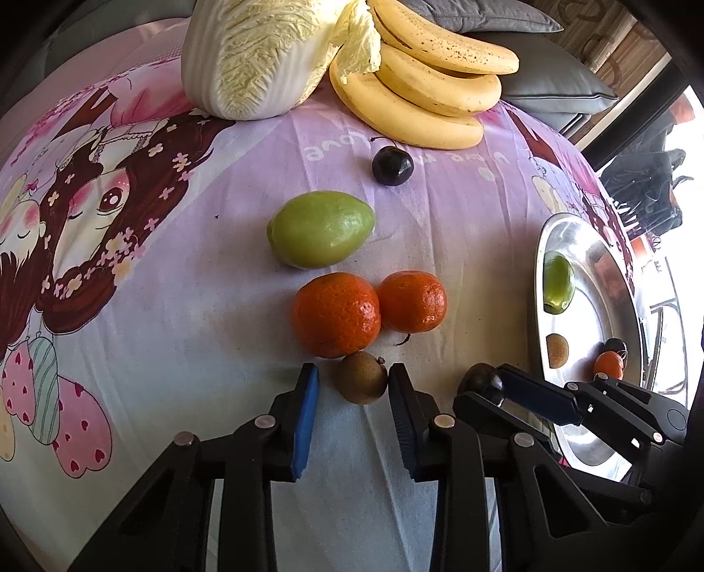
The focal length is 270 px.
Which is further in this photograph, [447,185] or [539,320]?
[447,185]

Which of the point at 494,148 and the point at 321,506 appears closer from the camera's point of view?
the point at 321,506

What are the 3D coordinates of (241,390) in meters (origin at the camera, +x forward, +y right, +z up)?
(0.116, -0.052, -0.042)

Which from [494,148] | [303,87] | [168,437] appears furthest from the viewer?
[494,148]

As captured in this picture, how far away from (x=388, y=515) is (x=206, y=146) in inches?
10.26

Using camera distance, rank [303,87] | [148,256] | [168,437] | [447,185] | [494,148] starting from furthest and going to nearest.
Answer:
1. [494,148]
2. [447,185]
3. [303,87]
4. [148,256]
5. [168,437]

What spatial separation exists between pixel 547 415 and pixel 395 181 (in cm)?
16.9

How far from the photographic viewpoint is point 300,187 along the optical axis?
15.3 cm

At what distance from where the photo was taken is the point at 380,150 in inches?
6.38

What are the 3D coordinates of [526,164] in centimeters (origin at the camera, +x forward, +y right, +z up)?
(23.8, 20.7, 16.3)

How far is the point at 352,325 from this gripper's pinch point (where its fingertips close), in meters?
0.032

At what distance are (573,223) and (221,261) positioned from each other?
0.287m

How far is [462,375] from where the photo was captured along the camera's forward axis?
5.67 inches

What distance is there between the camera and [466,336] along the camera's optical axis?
0.152 meters

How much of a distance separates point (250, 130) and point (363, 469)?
0.231 metres

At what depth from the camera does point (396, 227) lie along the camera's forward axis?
0.163 meters

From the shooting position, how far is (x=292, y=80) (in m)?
0.129

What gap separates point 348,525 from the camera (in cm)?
10.4

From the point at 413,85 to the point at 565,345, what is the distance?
0.222 m

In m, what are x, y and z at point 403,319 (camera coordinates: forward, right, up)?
(0.124, 0.024, -0.008)

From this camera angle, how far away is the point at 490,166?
0.693 feet

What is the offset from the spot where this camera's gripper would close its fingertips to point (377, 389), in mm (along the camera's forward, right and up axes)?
(-15, 12, -4)

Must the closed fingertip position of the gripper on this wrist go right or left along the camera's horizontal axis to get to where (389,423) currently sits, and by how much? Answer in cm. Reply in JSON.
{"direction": "right", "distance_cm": 2.0}

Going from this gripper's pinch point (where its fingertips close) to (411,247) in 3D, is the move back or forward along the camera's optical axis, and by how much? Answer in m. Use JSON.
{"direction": "forward", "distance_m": 0.031}

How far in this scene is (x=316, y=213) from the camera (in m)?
0.118

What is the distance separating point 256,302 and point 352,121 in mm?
165

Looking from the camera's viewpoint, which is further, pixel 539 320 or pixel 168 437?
pixel 539 320
